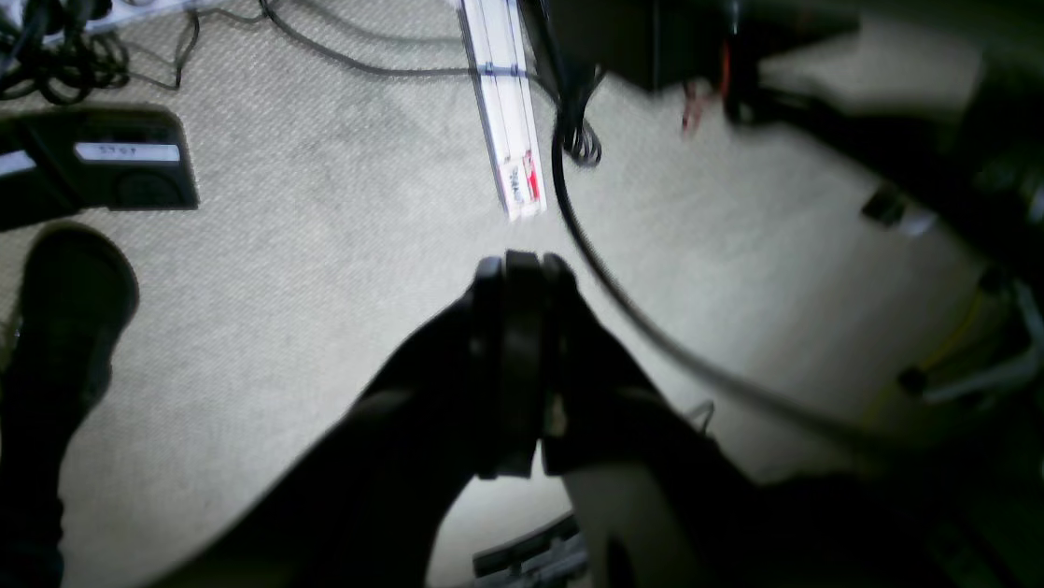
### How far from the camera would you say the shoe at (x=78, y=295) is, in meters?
0.741 m, roughly.

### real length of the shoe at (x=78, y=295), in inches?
close to 11.9 in

